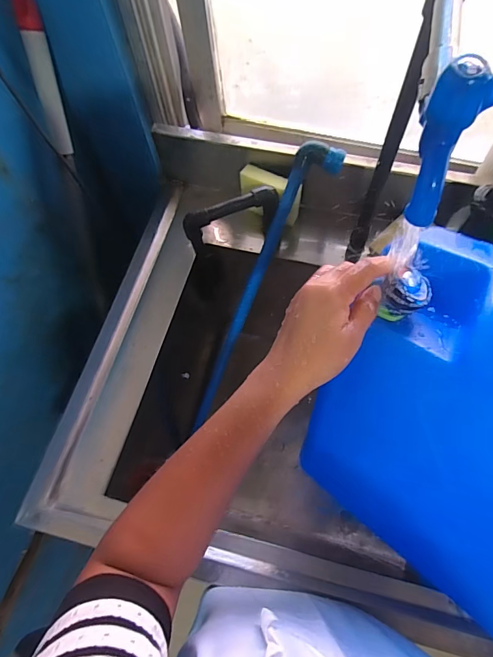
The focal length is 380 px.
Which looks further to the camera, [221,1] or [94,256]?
[94,256]

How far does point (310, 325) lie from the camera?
296mm

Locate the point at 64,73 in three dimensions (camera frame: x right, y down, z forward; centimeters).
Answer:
(-28.4, -39.8, 64.6)

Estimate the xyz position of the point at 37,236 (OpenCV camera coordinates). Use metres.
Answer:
(-0.364, -0.157, 0.698)

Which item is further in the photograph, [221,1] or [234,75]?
[234,75]

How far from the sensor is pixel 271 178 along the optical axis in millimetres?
626

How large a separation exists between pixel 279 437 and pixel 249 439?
22.76 inches

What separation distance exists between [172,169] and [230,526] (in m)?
0.723

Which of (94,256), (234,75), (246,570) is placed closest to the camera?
(246,570)

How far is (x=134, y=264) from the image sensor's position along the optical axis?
0.660 metres

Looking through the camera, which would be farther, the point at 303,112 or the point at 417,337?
the point at 303,112

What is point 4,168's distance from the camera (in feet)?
1.958

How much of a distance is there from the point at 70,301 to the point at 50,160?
0.849 ft

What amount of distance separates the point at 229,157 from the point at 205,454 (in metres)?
0.508

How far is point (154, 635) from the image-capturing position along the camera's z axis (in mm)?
249

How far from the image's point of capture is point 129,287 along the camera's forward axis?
64.1cm

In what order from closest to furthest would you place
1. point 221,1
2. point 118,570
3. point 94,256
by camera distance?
point 118,570, point 221,1, point 94,256

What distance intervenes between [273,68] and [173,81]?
0.177 meters

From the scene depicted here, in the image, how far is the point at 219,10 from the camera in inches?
23.54

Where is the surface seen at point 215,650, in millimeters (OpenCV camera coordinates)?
(-22, 225, 247)

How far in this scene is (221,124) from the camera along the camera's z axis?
756mm

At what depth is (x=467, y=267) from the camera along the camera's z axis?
12.52 inches

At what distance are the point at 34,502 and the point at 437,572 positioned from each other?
50.7 cm
